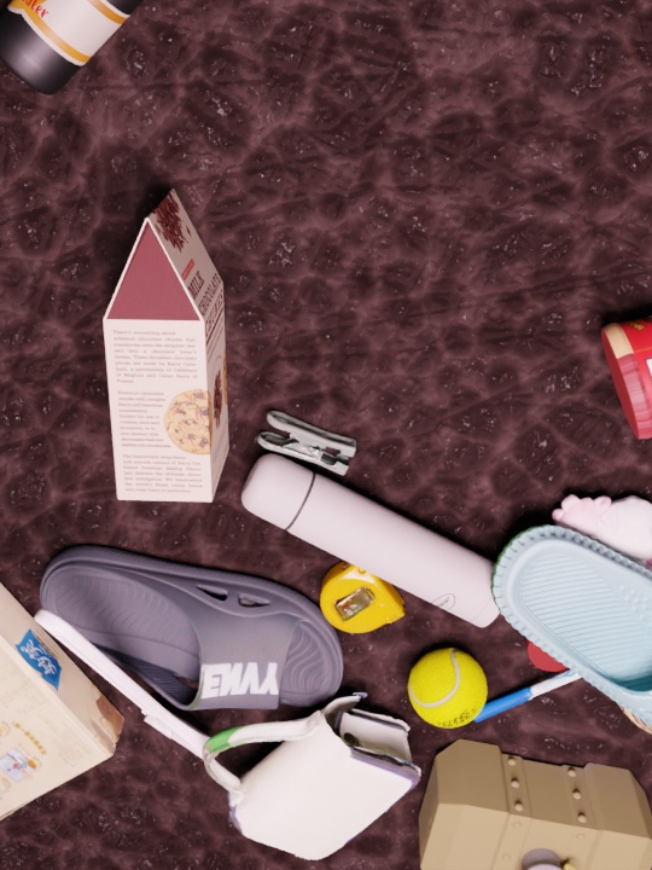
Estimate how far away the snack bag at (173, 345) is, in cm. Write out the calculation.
Edge pixels: (169, 190), (179, 503)
Actual size across the view ~ 22.7 cm
Size in pixels = sqrt((179 - 169)**2 + (503 - 190)**2) = 313 px
Focal length ~ 1110 px
Depth = focal length * actual size / size in pixels = 1110 * 22.7 / 313 = 80.5 cm
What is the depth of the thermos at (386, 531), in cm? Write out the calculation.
Edge pixels: (244, 482), (498, 609)
Actual size across the view ~ 22.5 cm
Size in pixels = sqrt((498 - 244)**2 + (609 - 482)**2) = 284 px
Depth = focal length * actual size / size in pixels = 1110 * 22.5 / 284 = 87.9 cm
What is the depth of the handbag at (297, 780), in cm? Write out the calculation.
Edge pixels: (212, 779), (407, 724)
Actual size across the view ~ 17.4 cm
Size in pixels = sqrt((407 - 212)**2 + (779 - 724)**2) = 203 px
Depth = focal length * actual size / size in pixels = 1110 * 17.4 / 203 = 95.1 cm
